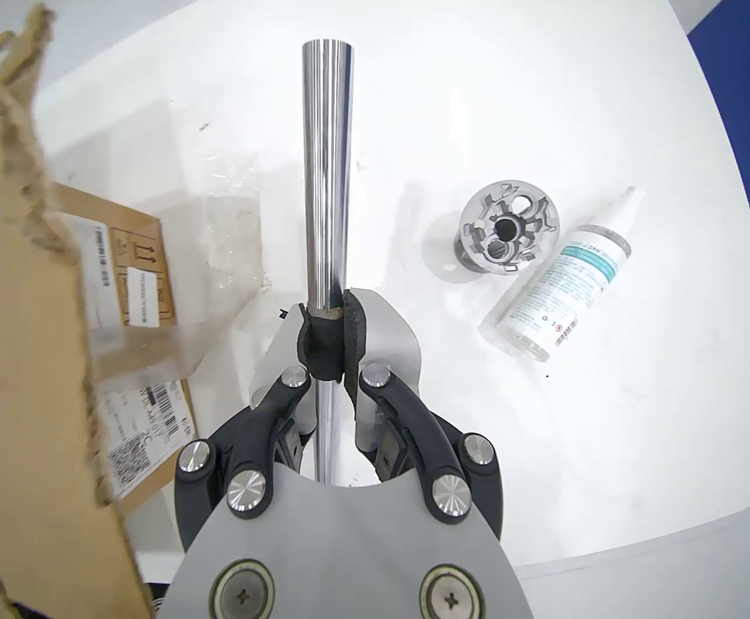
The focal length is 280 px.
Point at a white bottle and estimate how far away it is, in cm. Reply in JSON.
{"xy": [545, 312], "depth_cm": 18.1}
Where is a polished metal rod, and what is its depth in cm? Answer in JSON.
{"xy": [326, 61], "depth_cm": 8.8}
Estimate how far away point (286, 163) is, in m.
0.25
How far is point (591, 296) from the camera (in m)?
0.17
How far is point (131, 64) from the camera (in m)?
0.28
